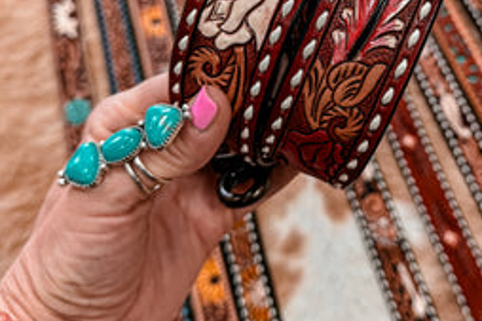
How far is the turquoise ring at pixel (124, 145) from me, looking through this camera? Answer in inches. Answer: Somewhere near 14.6 inches.
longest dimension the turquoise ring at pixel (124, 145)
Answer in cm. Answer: Somewhere around 5.5 centimeters.
